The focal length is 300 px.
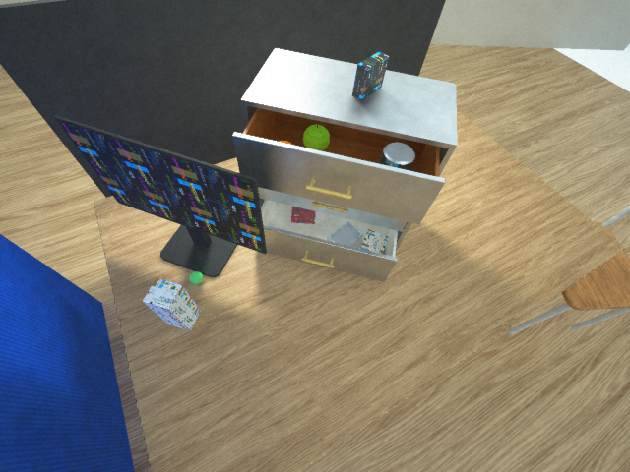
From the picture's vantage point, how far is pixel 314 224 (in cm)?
110.6

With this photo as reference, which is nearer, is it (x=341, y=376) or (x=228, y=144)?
(x=341, y=376)

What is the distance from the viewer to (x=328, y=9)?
1.191 metres

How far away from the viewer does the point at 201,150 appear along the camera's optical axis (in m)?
1.406

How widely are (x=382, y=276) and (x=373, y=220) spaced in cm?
19.5

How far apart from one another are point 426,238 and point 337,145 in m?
0.513

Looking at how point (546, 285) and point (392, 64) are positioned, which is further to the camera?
point (392, 64)

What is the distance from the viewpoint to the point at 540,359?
1605 millimetres

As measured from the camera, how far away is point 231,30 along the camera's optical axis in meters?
1.083

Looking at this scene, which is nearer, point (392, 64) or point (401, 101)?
point (401, 101)

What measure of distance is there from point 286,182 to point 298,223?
393 millimetres

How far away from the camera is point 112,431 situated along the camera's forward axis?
1218 mm

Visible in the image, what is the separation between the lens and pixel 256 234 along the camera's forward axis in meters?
0.818

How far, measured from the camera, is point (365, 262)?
92.5cm

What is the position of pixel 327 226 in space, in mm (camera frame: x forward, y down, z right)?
(1105, -34, 45)

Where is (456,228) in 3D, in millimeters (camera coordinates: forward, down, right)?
(1157, -28, 538)

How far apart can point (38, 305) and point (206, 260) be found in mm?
663
